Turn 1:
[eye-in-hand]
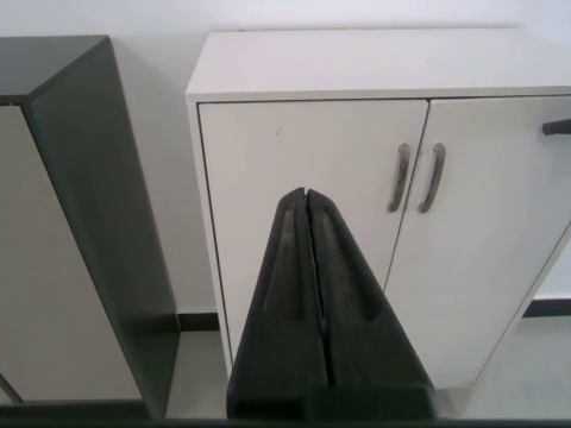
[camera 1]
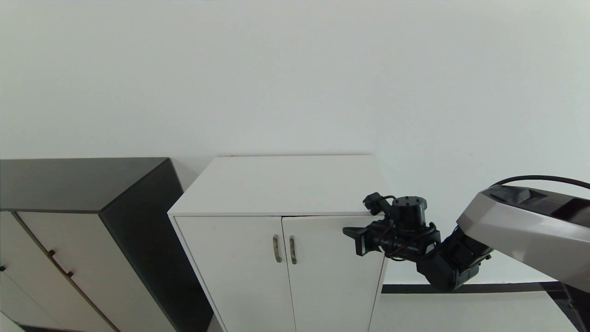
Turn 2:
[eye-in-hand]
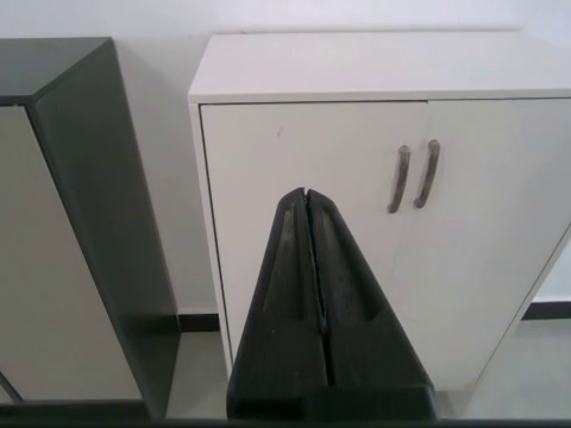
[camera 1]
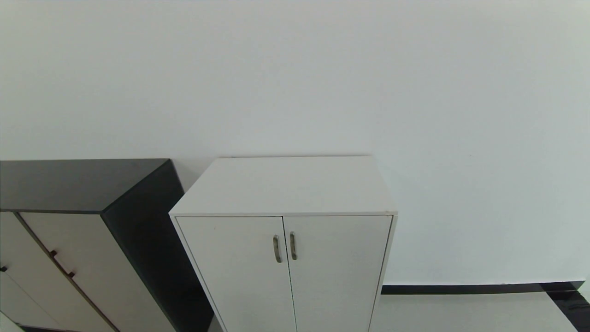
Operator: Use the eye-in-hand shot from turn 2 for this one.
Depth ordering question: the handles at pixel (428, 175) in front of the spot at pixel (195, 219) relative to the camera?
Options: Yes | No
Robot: Yes
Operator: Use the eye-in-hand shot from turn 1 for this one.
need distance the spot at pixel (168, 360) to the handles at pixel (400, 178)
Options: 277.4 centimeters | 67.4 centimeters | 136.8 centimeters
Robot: 67.4 centimeters
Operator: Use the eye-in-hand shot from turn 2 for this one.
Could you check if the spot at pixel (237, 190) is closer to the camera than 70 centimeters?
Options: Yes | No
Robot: Yes
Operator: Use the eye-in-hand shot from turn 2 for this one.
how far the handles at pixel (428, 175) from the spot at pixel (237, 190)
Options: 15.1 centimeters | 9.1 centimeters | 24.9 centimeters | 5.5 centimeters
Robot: 24.9 centimeters
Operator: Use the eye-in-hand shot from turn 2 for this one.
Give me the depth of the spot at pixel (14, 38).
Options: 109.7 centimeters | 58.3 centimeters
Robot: 58.3 centimeters
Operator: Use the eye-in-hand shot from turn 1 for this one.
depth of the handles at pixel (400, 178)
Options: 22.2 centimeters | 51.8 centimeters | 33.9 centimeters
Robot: 51.8 centimeters
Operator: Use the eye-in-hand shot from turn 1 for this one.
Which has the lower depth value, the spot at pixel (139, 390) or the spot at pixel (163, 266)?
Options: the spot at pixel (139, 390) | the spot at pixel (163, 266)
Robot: the spot at pixel (139, 390)
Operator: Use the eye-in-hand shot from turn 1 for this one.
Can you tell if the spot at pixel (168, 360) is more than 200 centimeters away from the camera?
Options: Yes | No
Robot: No
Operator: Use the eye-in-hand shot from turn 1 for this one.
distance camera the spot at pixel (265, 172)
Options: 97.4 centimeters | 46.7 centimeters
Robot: 46.7 centimeters
